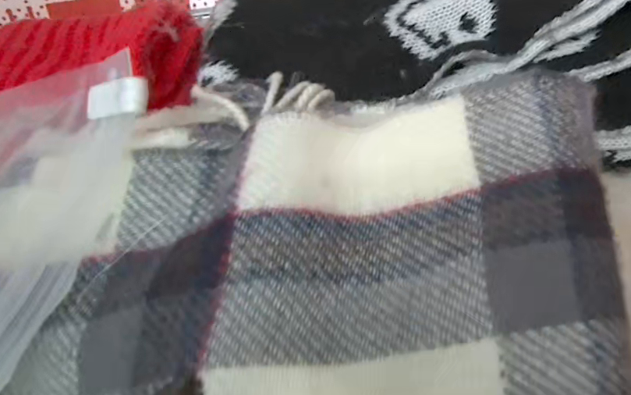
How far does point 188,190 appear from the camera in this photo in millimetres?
212

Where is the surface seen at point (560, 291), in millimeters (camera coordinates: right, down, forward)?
(74, 27, 151)

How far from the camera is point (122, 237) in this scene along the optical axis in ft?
0.690

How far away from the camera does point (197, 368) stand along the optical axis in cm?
17.3

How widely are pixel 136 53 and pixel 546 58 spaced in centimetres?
24.7

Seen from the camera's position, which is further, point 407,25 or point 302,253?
point 407,25

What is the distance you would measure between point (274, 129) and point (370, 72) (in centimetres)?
8.8

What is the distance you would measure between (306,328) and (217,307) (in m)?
0.029

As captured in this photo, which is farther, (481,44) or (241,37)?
(241,37)

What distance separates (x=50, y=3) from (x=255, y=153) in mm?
425

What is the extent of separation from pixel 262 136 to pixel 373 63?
0.098 m

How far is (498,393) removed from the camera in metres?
0.148

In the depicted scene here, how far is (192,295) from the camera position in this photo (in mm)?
184

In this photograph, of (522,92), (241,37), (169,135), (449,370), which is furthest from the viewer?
(241,37)

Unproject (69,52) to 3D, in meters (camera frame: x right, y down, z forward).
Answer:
(-0.153, -0.090, 0.374)

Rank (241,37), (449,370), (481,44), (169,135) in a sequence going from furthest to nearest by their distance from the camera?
(241,37) → (481,44) → (169,135) → (449,370)

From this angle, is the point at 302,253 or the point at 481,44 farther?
the point at 481,44

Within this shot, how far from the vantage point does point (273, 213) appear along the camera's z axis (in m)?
0.191

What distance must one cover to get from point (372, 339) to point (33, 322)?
11.4 centimetres

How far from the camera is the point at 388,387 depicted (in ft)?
0.518

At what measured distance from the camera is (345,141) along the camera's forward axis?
200 mm

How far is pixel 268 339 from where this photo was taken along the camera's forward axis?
173 mm

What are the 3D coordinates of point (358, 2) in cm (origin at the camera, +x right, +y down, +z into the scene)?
(2.7, -11.3, 31.7)
